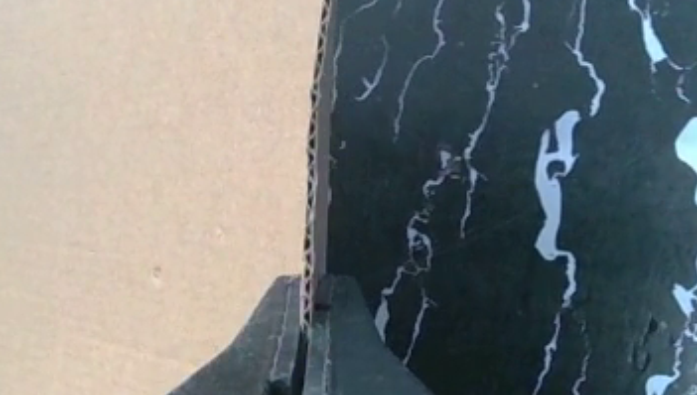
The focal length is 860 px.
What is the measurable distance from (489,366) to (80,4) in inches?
6.71

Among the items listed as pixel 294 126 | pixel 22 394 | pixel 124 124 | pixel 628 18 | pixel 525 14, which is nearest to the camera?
pixel 294 126

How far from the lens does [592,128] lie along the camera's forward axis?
0.956 feet

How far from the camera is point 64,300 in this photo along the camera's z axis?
8.70 inches

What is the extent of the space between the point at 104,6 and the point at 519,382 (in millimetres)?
172

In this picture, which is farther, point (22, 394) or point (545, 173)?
point (545, 173)

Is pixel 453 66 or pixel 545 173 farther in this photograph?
pixel 453 66

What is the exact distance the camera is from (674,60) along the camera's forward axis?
283 millimetres

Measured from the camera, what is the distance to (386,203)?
32.4cm

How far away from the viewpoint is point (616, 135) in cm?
28.6

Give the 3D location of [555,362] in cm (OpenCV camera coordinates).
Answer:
(6.6, 5.3, 27.7)

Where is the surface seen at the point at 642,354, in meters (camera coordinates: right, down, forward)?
(0.091, 0.048, 0.264)

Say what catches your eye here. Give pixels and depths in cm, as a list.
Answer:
- box (72, 145): 22.1 cm

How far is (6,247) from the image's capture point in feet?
0.780

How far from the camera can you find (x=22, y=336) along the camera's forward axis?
0.232m

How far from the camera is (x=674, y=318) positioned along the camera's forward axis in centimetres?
26.2

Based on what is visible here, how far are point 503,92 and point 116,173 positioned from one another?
0.511 feet

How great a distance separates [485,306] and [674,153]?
0.261ft
